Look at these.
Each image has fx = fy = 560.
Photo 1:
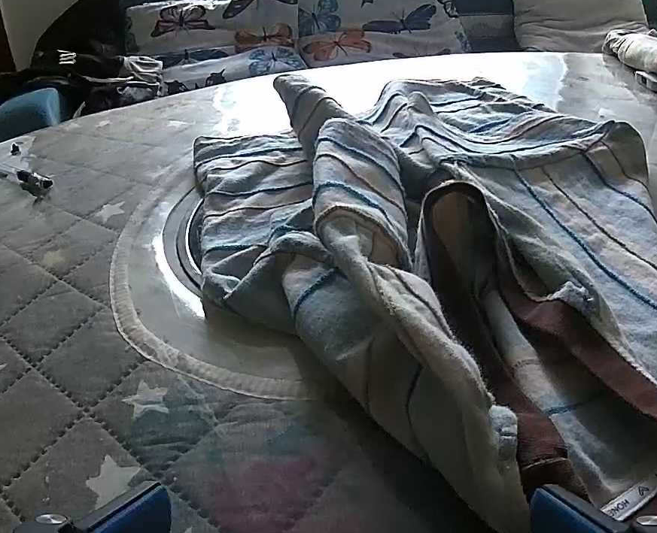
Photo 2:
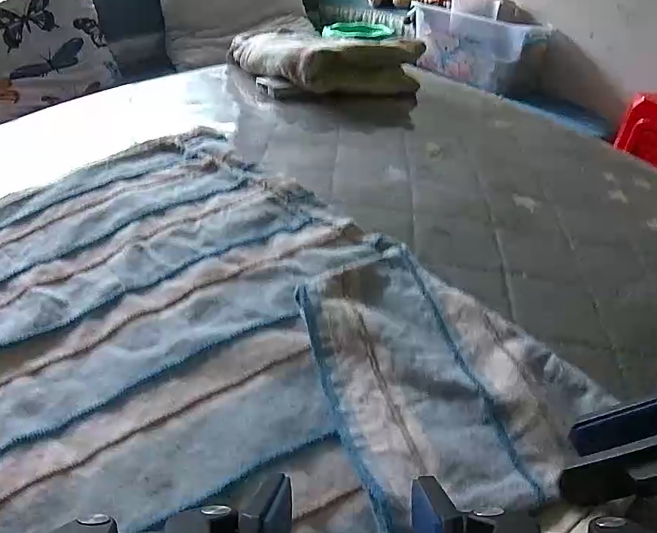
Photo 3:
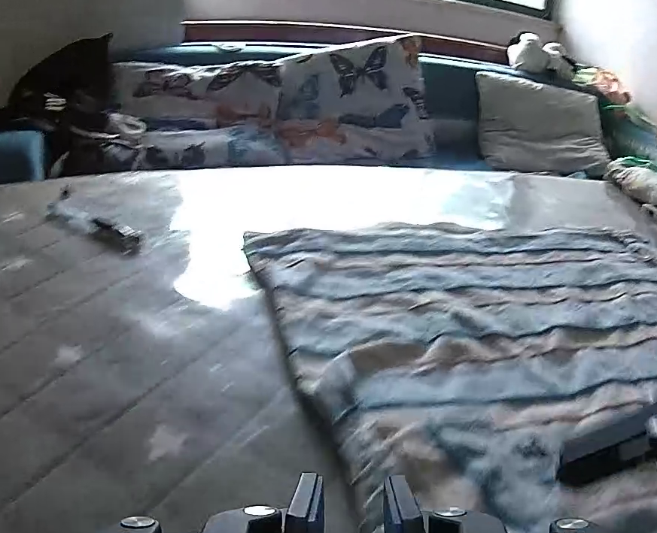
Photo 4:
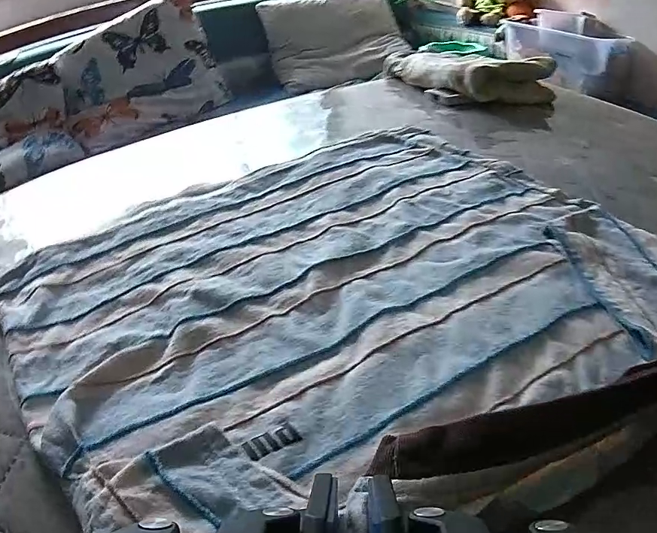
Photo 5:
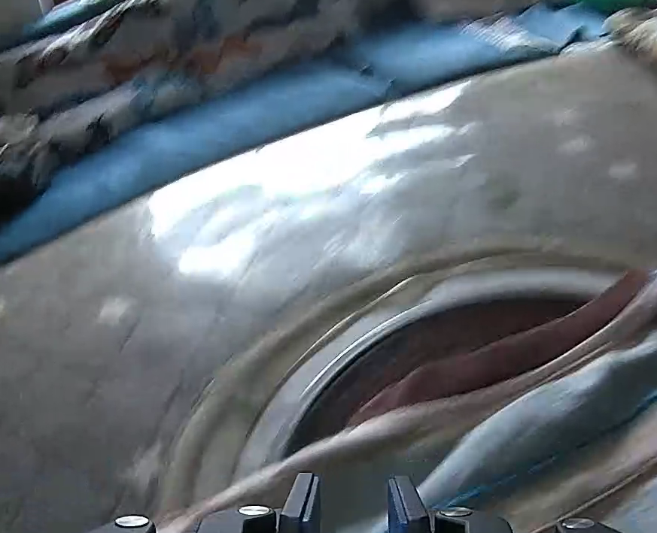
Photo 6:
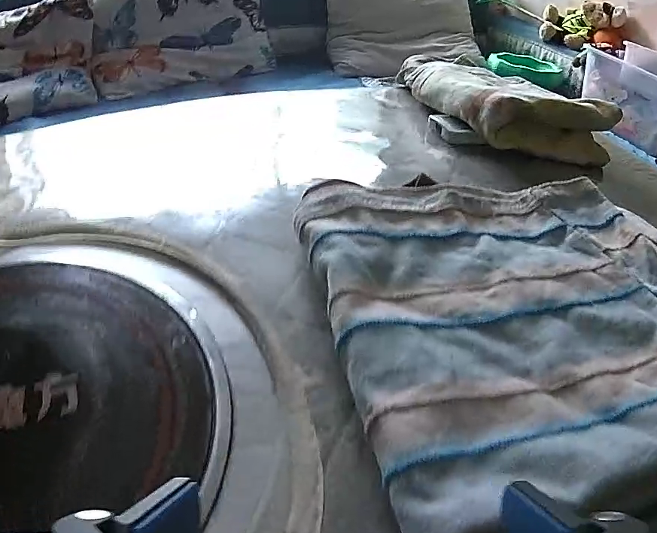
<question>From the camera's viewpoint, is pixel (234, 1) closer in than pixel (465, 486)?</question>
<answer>No</answer>
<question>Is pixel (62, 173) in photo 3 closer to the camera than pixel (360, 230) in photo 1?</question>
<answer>No</answer>
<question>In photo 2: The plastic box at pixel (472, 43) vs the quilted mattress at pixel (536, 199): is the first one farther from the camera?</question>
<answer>Yes</answer>
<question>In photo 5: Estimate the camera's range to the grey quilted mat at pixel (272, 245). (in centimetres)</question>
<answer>Approx. 32.6 cm</answer>
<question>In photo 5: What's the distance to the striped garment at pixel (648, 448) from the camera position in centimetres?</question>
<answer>Approx. 18.2 cm</answer>
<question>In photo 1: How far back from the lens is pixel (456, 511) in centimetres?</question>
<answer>Approx. 17.2 cm</answer>
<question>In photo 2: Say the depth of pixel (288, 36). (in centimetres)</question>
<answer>Approx. 64.0 cm</answer>
